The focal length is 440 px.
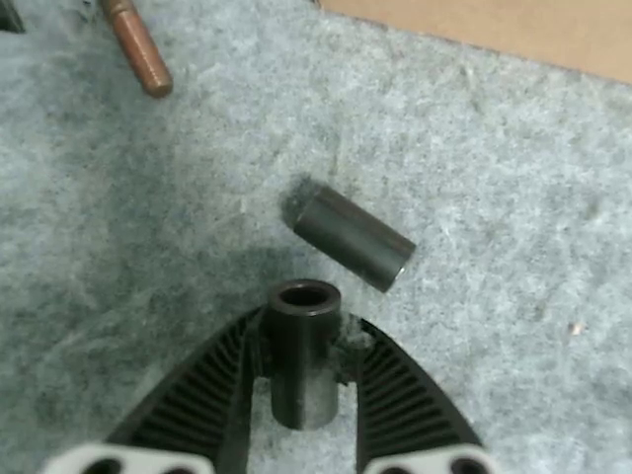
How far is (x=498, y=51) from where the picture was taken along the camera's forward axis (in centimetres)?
16.0

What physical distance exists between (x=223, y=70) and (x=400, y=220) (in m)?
0.078

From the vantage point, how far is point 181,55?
15.1 centimetres

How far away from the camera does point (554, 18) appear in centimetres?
14.0

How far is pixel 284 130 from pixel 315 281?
5.7 cm

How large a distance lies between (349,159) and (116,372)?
9.4 cm

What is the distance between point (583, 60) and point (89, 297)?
0.178 meters

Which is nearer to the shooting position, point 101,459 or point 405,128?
point 101,459

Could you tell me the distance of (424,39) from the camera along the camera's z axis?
0.159 metres

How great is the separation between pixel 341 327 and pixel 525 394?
2.46 inches

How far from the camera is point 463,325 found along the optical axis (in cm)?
13.5

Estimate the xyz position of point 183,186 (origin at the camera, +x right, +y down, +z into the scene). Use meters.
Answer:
(-0.045, -0.016, 0.139)

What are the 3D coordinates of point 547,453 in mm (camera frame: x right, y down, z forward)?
(62, 61, 126)

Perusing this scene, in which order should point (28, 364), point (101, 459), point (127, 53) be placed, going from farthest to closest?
1. point (127, 53)
2. point (28, 364)
3. point (101, 459)

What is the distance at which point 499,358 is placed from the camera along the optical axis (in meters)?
0.133

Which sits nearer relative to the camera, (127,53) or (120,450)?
(120,450)

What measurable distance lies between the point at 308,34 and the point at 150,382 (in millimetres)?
124

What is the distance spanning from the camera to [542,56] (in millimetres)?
158

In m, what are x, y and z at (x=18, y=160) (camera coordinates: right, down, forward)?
(-0.095, -0.024, 0.138)

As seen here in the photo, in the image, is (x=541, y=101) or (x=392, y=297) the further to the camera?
(x=541, y=101)

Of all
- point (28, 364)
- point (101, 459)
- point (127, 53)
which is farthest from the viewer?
point (127, 53)

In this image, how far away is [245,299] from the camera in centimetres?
13.2

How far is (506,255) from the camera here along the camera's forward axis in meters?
0.141
